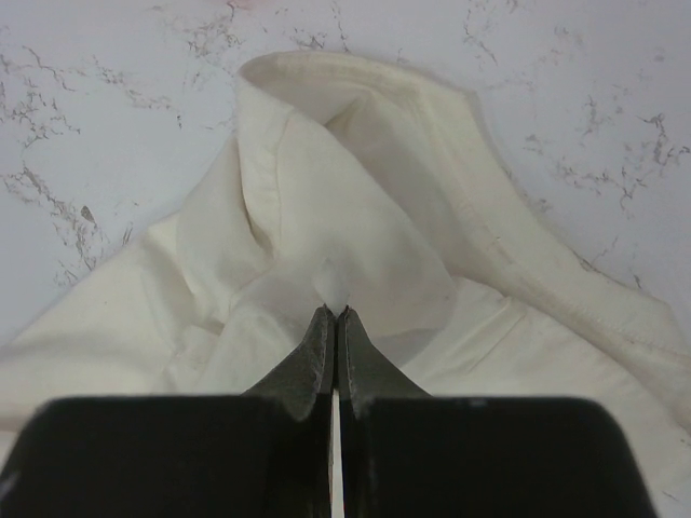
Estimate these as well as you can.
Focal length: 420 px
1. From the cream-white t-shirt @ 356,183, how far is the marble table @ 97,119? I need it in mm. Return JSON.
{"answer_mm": 216}
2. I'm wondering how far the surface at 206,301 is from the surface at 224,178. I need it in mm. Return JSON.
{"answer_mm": 68}
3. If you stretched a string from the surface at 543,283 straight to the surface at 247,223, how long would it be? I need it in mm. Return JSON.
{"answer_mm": 149}
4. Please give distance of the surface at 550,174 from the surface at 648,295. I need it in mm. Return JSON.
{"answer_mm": 71}
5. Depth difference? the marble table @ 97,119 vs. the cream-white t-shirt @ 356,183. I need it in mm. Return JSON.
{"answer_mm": 100}
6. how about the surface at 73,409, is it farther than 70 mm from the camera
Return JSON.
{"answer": false}
